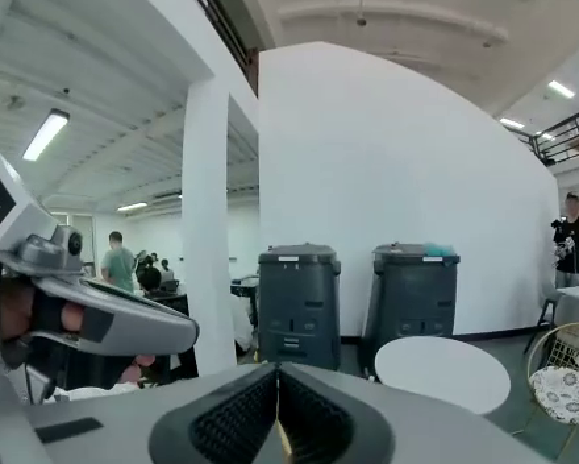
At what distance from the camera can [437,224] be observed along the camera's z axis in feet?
5.84

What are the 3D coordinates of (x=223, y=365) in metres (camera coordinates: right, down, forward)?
(-0.474, 0.941, 1.174)

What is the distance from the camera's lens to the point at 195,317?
1191 millimetres

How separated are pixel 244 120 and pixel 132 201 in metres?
4.65

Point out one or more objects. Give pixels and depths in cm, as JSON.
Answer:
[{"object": "table", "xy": [442, 373], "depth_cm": 46.8}]

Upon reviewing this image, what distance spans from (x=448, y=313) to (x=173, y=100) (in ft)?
9.94

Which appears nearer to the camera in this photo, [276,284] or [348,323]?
[276,284]

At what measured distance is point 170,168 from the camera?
335.7 cm

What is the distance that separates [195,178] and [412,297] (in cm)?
160.2

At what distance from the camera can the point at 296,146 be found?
2156 millimetres

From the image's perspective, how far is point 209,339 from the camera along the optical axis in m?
1.16

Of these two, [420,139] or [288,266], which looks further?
[420,139]

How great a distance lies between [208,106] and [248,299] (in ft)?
7.71

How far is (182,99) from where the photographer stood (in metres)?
1.80

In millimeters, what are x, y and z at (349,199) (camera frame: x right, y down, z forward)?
(599, -332, 1992)

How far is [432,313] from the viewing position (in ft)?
3.51

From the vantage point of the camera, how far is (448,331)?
103.1 cm

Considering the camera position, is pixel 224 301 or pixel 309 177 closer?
pixel 224 301
